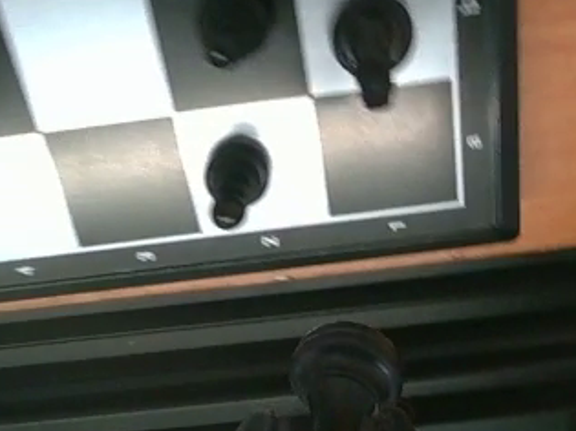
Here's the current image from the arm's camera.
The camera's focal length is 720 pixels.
### Tell me how far into the scene the spot at pixel (94, 247) sits, measured from the camera.
0.182 meters

### Tell me how far into the scene the spot at pixel (342, 406) sits, measured from the camera.
0.103 meters

### Tell me how far into the scene the spot at pixel (481, 262) sits, measured from the camera.
0.202 meters

### Tell me how far into the scene the spot at pixel (554, 176) sits, measured from the camera.
0.186 meters

### Tell me how far into the scene the spot at pixel (291, 50) sits, measured from the camera.
0.156 meters

### Tell me how far into the scene the spot at pixel (556, 382) sits, measured from the camera.
0.218 meters

### Measure how far the spot at pixel (556, 382) and the spot at pixel (284, 320) are from each other.
0.087 meters

